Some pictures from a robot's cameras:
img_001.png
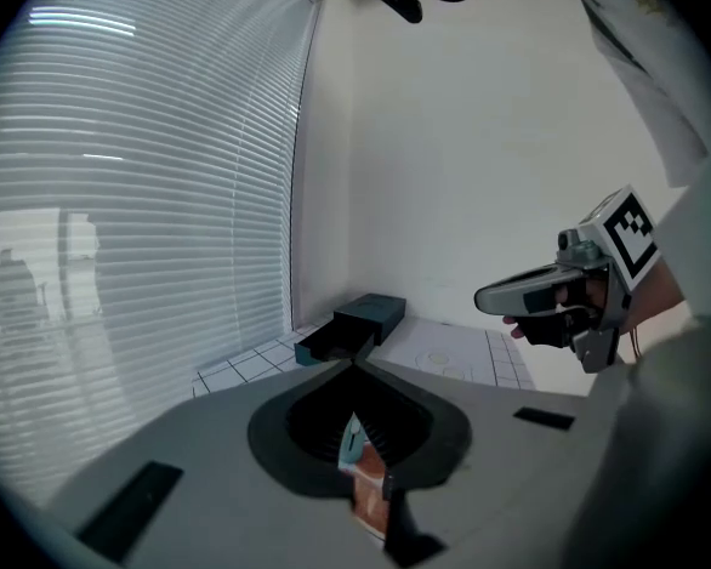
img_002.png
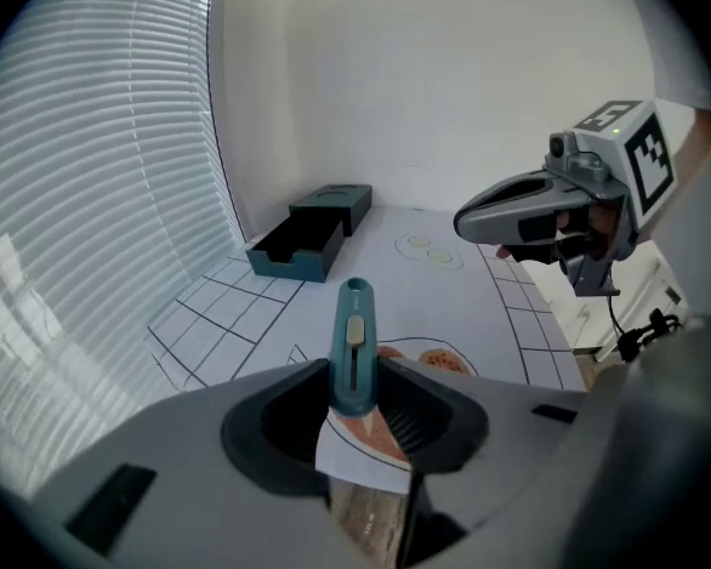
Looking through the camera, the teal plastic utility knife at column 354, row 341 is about 10.9 cm away.
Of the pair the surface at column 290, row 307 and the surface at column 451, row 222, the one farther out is the surface at column 451, row 222.
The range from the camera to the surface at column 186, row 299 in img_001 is 28.6 cm.
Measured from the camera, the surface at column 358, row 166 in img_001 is 64.6 cm away.
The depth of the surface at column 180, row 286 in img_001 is 27.3 cm.
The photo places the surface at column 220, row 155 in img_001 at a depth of 28.8 cm.
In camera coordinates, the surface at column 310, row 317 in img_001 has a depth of 57.6 cm.
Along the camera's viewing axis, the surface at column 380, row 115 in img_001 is 56.4 cm out.
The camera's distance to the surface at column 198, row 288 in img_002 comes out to 25.9 cm.
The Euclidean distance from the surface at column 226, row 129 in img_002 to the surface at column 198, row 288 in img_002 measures 32.7 cm.
